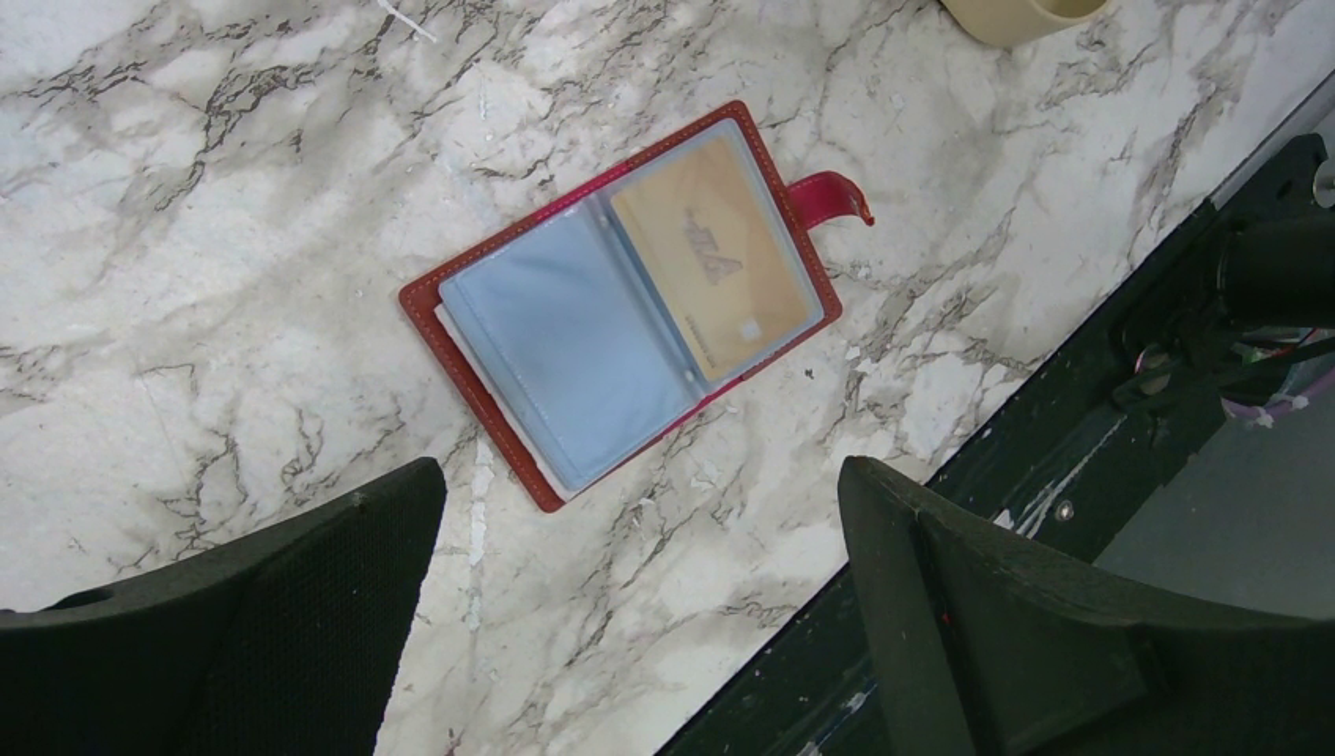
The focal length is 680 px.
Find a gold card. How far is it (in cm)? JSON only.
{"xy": [688, 208], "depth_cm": 27.2}
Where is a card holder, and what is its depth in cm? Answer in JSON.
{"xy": [605, 315], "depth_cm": 26.5}
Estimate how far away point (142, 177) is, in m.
0.215
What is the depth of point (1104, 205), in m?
0.370
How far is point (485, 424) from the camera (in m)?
0.260
